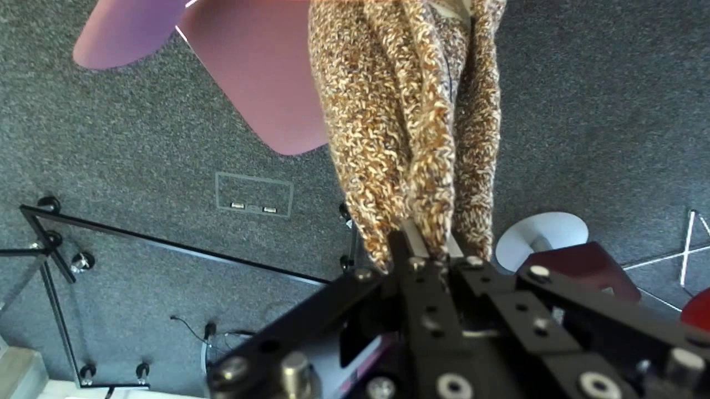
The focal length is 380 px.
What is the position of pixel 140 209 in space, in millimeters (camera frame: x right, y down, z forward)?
(-971, 48, 1763)

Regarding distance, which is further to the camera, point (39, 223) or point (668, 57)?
point (39, 223)

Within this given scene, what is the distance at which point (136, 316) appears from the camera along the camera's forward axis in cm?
232.0

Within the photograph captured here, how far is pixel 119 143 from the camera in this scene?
1.541 m

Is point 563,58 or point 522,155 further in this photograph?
point 522,155

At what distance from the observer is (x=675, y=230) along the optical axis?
1887 millimetres

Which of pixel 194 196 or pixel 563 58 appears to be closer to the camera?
pixel 563 58

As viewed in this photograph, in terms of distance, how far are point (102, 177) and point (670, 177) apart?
2.488 meters

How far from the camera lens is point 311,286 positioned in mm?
2168

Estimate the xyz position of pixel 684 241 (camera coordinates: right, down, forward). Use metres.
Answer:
(1.713, 0.220, 1.940)

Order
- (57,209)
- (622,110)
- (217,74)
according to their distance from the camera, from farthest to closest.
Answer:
(57,209) → (622,110) → (217,74)

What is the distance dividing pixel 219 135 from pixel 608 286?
1.683 meters

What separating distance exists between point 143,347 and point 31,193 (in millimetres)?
1329

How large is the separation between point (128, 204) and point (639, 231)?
8.099 ft

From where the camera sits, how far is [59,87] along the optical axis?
4.544ft

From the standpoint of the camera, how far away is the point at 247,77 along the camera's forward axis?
903 millimetres

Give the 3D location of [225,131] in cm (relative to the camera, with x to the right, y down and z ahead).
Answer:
(-49.2, -26.8, 151.0)

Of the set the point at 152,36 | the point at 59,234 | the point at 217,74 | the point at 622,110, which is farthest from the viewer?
the point at 59,234

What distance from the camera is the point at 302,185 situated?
1689 millimetres

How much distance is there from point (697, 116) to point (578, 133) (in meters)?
0.445

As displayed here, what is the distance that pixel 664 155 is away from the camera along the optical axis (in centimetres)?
160.3

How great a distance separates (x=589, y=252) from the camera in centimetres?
158.4

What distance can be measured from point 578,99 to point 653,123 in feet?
1.155
